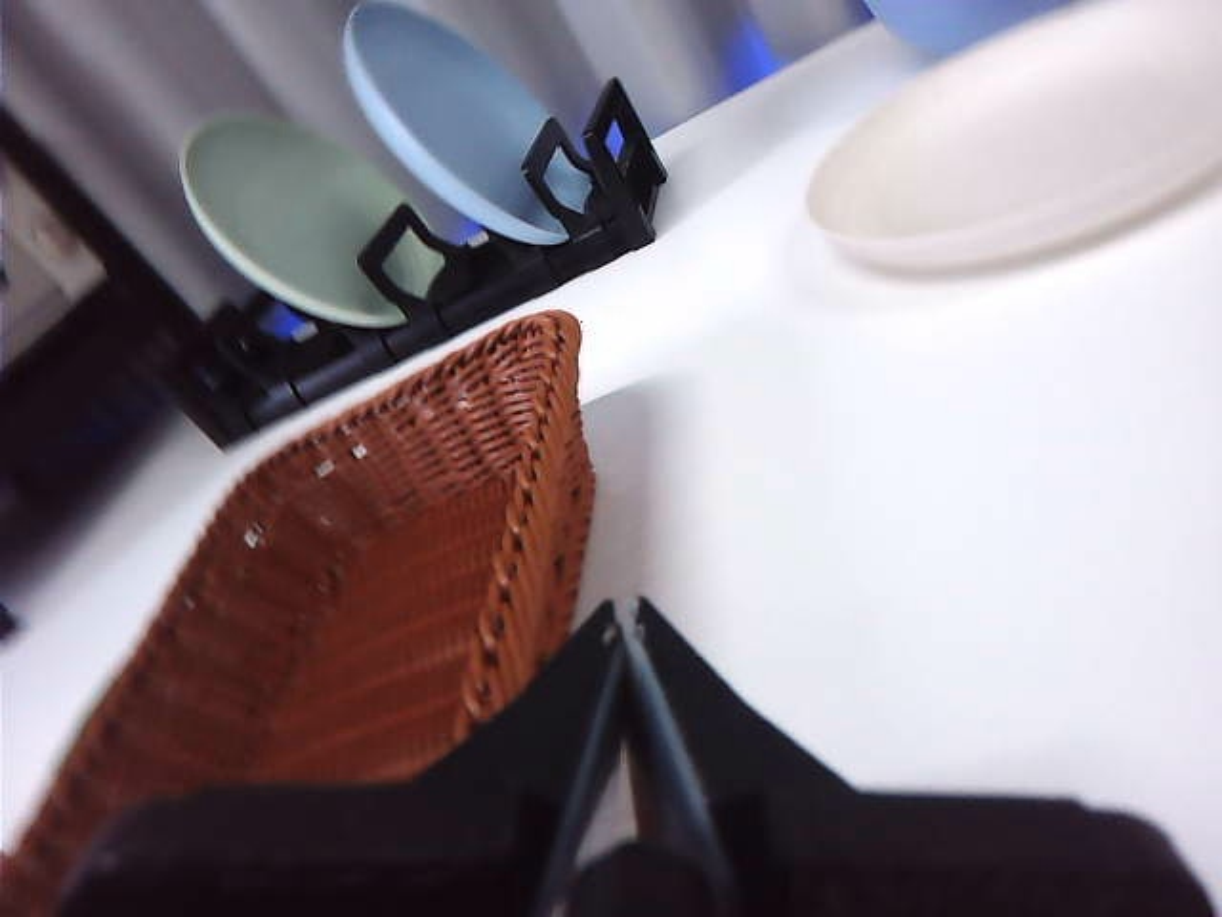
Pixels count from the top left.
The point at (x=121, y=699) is 2.6 inches above the table.
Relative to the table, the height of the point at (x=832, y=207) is 0.8 inches.
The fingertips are 4.4 inches off the table.
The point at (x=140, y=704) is 2.3 inches above the table.
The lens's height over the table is 7.7 inches.
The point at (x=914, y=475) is 0.0 inches above the table.
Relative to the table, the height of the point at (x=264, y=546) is 2.0 inches.
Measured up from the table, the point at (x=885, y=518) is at 0.0 inches.
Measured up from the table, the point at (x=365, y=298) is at 2.1 inches.
